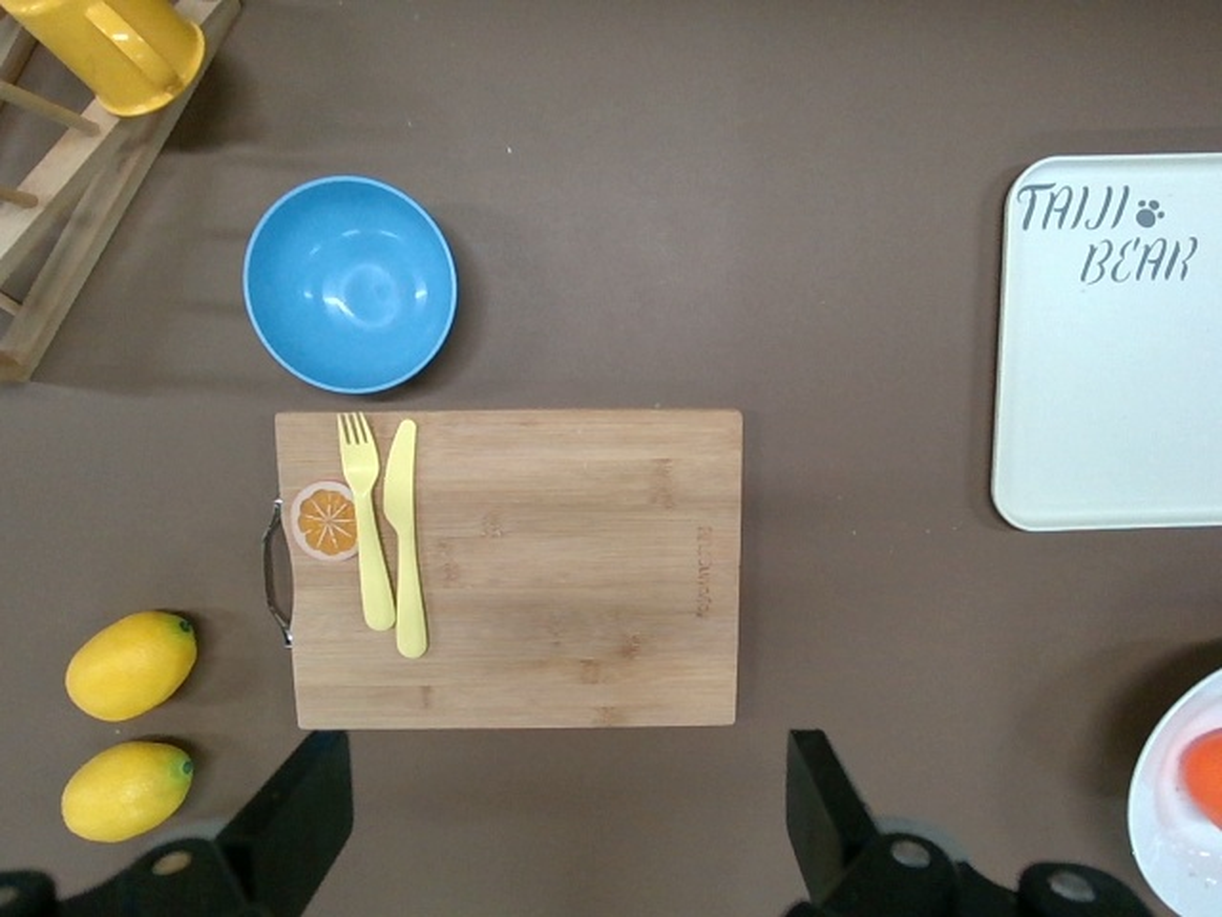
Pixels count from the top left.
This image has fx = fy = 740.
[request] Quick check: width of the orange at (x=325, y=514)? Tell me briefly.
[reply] 0.046 m wide.
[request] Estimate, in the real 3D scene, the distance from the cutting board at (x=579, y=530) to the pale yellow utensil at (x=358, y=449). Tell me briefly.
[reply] Looks like 0.165 m.
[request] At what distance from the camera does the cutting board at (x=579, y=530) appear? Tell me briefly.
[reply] Estimated at 0.533 m.
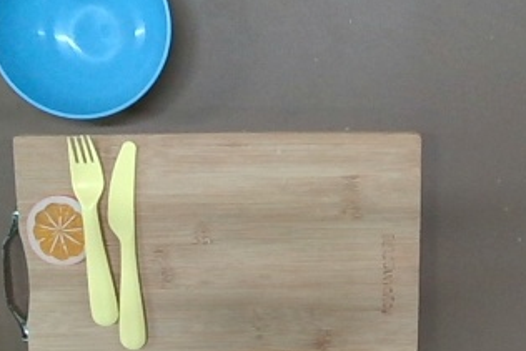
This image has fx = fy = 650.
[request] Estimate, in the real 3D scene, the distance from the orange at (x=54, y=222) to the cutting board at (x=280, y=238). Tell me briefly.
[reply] Looks like 0.185 m.
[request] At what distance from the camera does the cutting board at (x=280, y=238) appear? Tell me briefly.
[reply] Estimated at 0.532 m.
